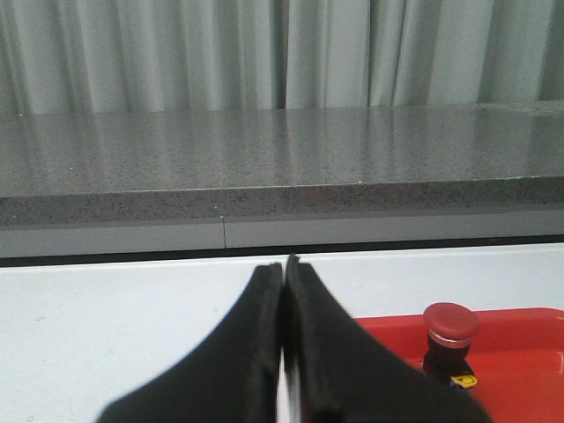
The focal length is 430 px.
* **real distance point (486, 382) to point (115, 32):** 42.1 inches
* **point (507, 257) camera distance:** 21.8 inches
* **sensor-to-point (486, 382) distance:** 14.2 inches
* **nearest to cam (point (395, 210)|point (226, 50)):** point (395, 210)
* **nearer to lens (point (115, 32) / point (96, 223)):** point (96, 223)
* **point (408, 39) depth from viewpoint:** 42.7 inches
